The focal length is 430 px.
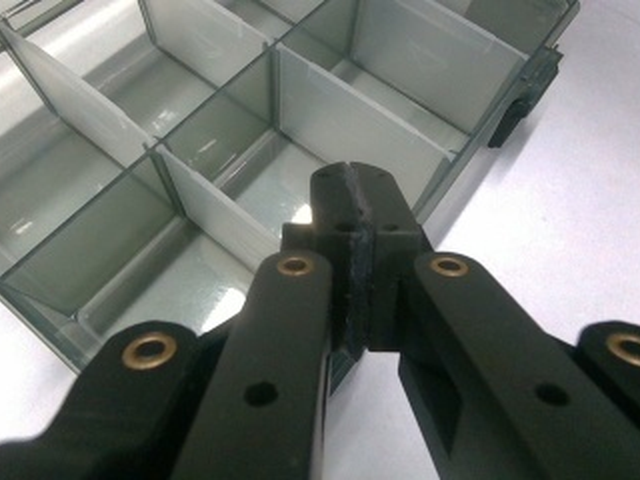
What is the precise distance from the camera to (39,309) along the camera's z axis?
10.2 centimetres

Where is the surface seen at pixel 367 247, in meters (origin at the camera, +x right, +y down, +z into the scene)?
(0.009, 0.001, 0.082)

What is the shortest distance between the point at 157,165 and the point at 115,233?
0.02m

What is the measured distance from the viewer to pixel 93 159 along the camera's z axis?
155 millimetres

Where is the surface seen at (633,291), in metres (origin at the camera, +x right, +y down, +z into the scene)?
(0.110, 0.018, 0.152)

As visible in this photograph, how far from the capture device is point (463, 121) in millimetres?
169

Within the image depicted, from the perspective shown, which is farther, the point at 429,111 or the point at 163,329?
the point at 429,111

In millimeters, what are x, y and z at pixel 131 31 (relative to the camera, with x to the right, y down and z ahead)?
(-79, -87, 179)

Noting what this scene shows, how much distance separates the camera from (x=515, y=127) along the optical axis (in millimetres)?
159

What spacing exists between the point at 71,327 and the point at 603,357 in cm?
13.5

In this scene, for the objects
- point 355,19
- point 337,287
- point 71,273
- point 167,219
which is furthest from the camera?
point 355,19

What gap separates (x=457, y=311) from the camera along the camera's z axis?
64 mm

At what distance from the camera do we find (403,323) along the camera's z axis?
0.08 m

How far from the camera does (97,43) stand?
0.575ft

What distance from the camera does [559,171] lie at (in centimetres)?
17.0

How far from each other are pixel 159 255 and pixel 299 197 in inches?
2.04

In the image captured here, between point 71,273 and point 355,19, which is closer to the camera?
point 71,273

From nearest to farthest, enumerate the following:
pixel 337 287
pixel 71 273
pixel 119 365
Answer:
pixel 119 365, pixel 337 287, pixel 71 273

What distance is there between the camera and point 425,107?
0.18 m

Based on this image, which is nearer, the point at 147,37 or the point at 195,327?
the point at 195,327

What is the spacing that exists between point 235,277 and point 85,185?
64 mm
